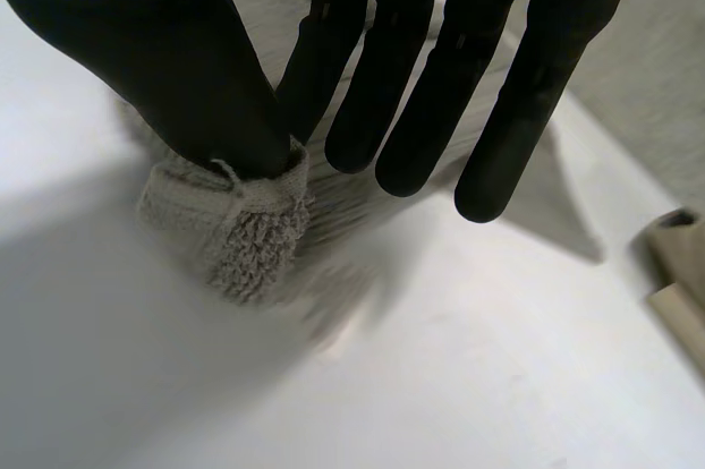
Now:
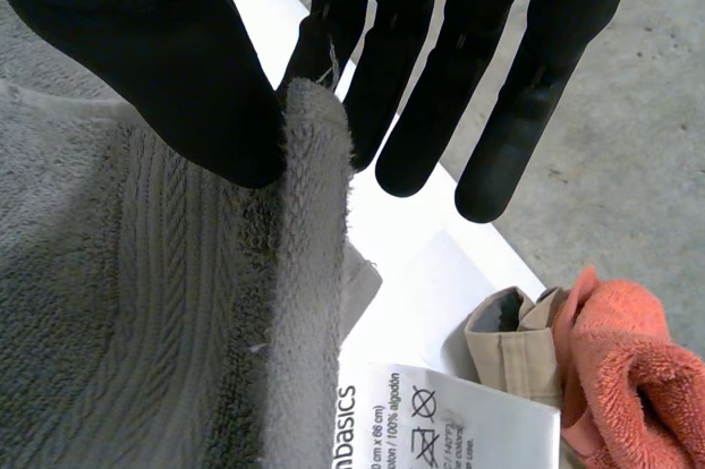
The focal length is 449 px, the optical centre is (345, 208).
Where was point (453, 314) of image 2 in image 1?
[628, 227]
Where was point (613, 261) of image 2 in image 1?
out of view
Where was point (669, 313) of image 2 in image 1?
out of view
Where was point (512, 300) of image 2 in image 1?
[682, 220]
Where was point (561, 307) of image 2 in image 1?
out of view
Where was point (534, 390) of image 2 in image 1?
out of view
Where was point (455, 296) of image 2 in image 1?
[625, 214]
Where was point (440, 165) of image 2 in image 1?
[583, 109]
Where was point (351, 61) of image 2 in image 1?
hidden
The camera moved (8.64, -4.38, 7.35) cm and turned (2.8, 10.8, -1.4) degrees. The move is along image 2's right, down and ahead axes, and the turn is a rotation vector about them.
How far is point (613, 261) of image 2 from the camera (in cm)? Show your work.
In image 1: out of view, so can't triangulate
Depth by eye ≈ 58.5 cm
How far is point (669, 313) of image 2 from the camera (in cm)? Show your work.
In image 1: out of view, so can't triangulate
Depth by eye ≈ 57.5 cm
